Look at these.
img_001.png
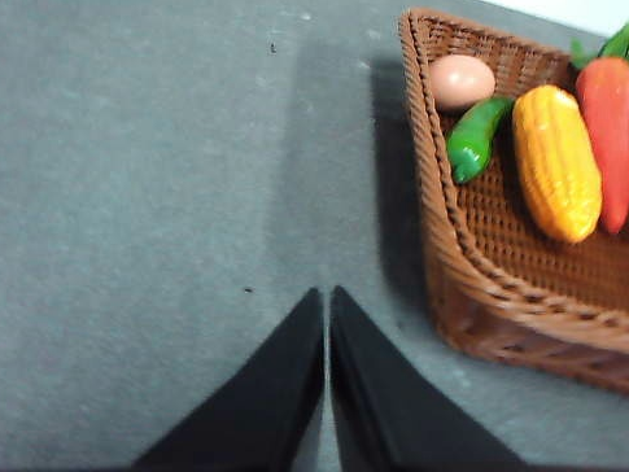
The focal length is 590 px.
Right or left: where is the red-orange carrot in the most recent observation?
right
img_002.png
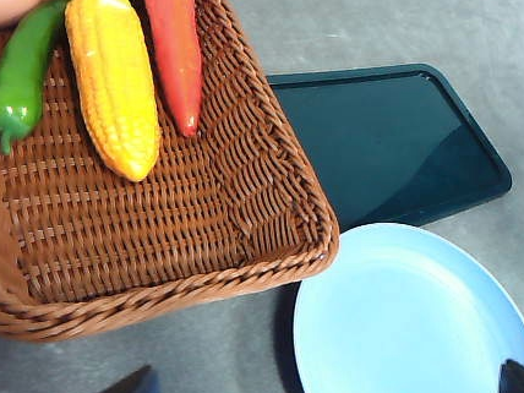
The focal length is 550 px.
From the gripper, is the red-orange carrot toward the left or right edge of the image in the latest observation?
left
